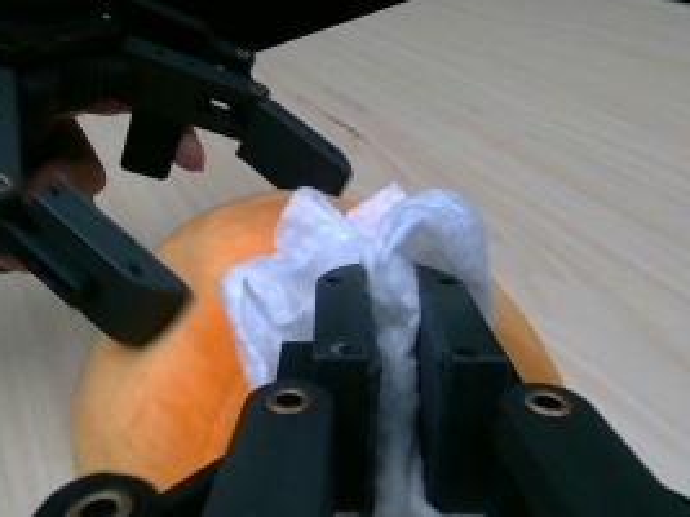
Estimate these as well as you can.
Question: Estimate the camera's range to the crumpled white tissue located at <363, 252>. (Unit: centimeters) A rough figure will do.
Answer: The crumpled white tissue located at <363, 252> sits about 10 cm away.

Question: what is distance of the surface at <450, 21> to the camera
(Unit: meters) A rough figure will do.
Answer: 0.53 m from the camera.

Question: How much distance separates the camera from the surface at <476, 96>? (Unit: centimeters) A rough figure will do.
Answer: About 41 cm.

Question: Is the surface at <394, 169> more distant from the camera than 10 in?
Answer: yes

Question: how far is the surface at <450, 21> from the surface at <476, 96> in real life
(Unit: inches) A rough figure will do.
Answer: Estimated: 6 in.

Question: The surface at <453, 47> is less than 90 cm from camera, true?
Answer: yes

